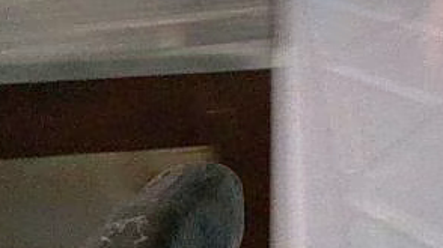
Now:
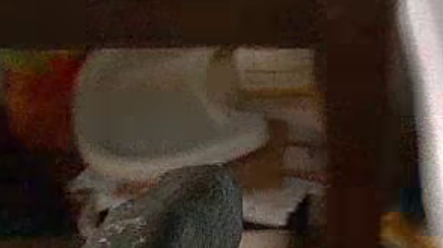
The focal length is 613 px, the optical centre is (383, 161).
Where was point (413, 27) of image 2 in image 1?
[281, 139]
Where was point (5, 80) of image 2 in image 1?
out of view
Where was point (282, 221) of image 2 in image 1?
out of view
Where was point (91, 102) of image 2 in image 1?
out of view
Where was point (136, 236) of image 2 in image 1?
on the gripper
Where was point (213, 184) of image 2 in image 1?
on the gripper
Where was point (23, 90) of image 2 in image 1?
out of view
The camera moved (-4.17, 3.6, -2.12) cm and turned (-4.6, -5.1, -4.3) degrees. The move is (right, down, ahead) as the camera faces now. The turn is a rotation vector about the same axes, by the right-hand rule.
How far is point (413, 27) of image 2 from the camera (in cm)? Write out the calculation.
Match in image 1: (281, 139)
Lens distortion: small
Corrected for the turn = (281, 139) rotated by (4.6, 5.1, 4.3) degrees = (340, 84)
Parallax in x = 340 - 413 = -73 px
Pixels from centre = 340 - 383 = -43 px
Depth = (focal length * move right - pixels from centre * move ahead) / parallax = (613 * (-4.17) - (-43) * (-2.12)) / (-73) = (-2556.21 - 91.16) / (-73) = -2647.37 / (-73) = 36.3 cm
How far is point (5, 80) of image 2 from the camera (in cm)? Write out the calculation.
Match in image 1: out of view, so can't triangulate
Depth: about 105.9 cm
